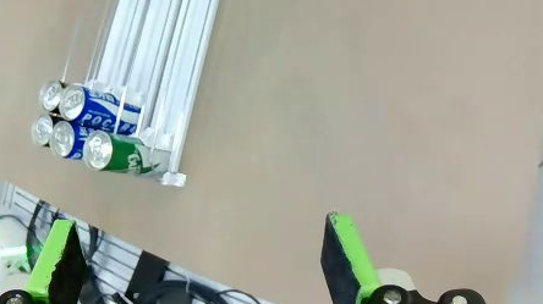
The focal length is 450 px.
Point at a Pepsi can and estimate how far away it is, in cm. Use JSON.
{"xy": [93, 109], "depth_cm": 60.7}
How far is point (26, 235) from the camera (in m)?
0.986
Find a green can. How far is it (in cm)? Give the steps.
Pixel: (109, 152)
Edges: (122, 171), (129, 137)
Span in pixels = sqrt((129 - 122)^2 + (171 - 137)^2) = 35 px
Actual span: about 4.5 cm
Depth = focal length * actual span / span in pixels = 450 * 4.5 / 35 = 57.9 cm
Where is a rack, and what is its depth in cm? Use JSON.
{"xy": [155, 32], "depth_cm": 73.1}
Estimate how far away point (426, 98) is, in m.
0.499
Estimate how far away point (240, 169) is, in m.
0.607
